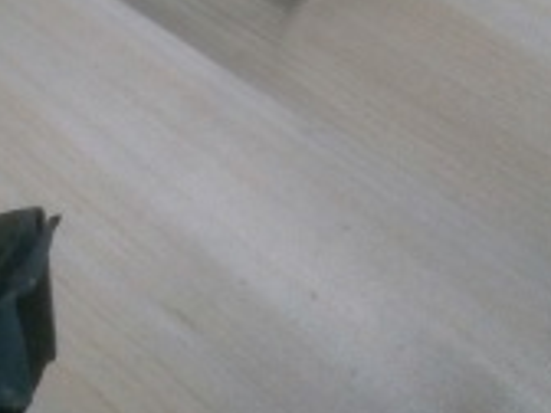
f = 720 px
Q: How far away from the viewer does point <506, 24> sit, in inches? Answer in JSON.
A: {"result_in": 6.5}
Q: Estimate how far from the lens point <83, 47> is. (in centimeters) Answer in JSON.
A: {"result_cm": 16.6}
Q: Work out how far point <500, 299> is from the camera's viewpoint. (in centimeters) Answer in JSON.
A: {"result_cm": 13.6}
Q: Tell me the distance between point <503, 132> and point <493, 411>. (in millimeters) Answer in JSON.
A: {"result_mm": 58}
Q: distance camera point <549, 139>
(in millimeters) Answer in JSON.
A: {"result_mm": 151}
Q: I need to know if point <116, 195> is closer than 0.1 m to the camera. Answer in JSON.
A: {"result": false}
